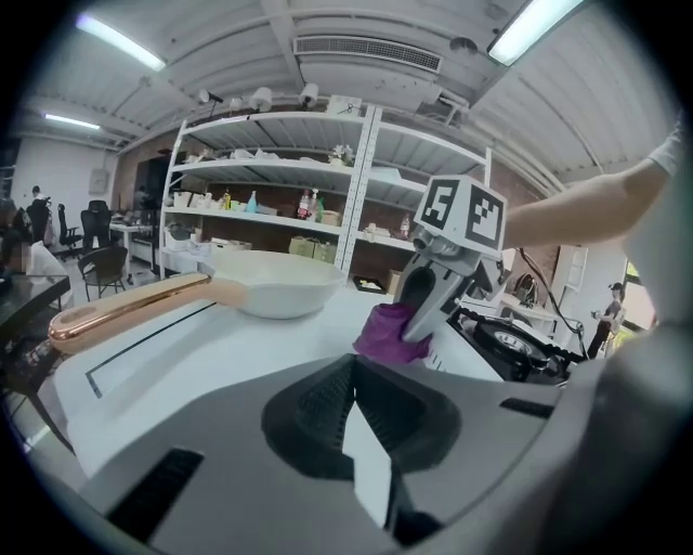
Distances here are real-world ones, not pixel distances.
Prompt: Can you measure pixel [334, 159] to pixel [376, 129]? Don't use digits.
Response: Thirty-nine centimetres.

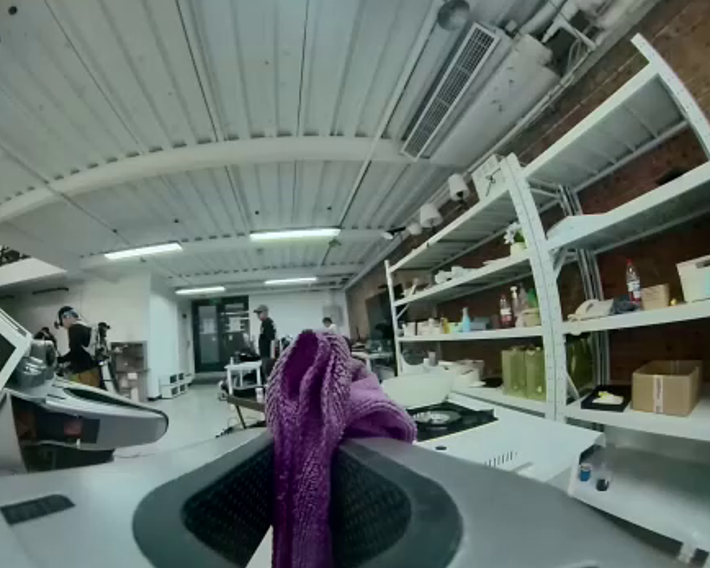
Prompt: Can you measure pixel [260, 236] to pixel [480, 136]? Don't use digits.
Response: Two hundred sixty-five centimetres.

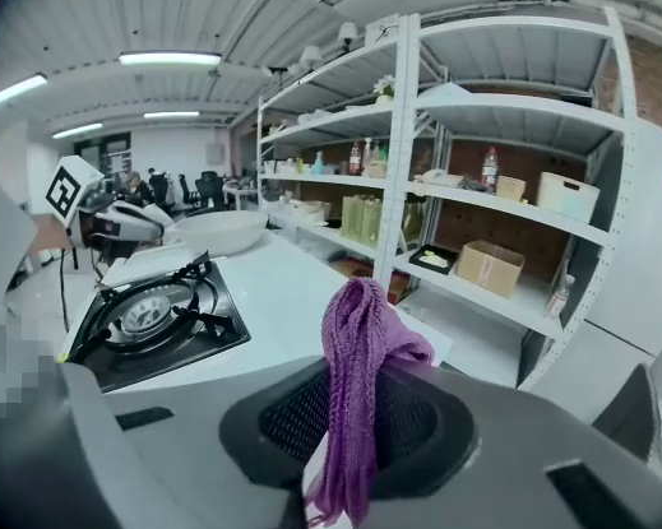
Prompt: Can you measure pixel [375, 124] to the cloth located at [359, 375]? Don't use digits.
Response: One hundred fifty-one centimetres.

